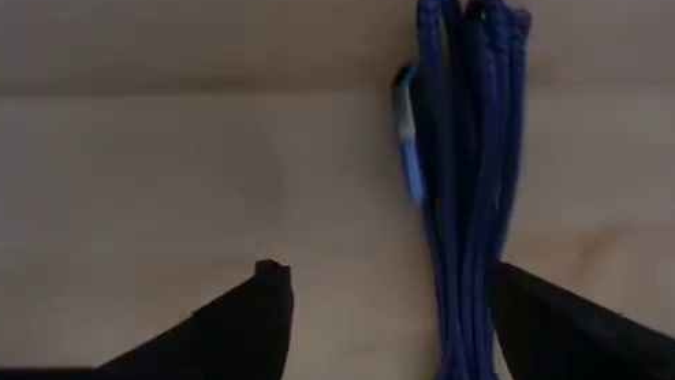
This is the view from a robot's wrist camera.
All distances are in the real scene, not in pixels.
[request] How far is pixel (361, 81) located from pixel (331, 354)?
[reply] 10.5 cm or so.
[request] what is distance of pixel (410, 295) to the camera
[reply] Its depth is about 14.7 cm.
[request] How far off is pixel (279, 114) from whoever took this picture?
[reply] Maybe 10.1 cm.
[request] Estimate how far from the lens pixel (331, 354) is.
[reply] I'd say 16.1 cm.
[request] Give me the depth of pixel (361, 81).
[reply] 9.9 cm from the camera.
